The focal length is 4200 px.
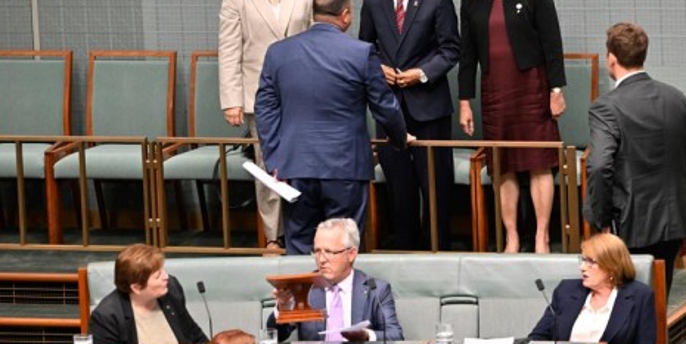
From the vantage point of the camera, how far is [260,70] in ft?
63.5

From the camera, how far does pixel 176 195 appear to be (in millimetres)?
21494

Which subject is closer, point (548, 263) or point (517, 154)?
point (548, 263)

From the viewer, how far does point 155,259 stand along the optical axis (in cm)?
1447

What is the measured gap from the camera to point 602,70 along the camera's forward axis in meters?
20.1

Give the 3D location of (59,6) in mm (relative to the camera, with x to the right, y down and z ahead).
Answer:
(-1480, -864, 21965)

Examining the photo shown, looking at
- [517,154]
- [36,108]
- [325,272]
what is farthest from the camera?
[36,108]

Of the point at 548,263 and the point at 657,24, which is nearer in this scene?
the point at 548,263

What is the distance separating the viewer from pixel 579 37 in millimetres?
20067

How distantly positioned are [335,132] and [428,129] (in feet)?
5.99

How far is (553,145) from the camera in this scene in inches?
690

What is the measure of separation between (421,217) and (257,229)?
1751 millimetres

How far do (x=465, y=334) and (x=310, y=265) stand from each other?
0.64m

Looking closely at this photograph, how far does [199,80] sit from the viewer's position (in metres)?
21.3

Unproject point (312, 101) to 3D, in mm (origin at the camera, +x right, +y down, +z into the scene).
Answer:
(-126, -288, 17095)

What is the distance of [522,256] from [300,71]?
1999 millimetres

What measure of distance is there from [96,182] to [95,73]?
0.56m

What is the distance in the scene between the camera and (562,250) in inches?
715

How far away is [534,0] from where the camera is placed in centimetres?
1833

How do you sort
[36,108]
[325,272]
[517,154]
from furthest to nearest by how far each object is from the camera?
1. [36,108]
2. [517,154]
3. [325,272]

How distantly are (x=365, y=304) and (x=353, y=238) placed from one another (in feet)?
0.80

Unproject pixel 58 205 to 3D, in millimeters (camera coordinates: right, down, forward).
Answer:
(-1392, 166, 20546)

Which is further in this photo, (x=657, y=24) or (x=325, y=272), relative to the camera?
(x=657, y=24)
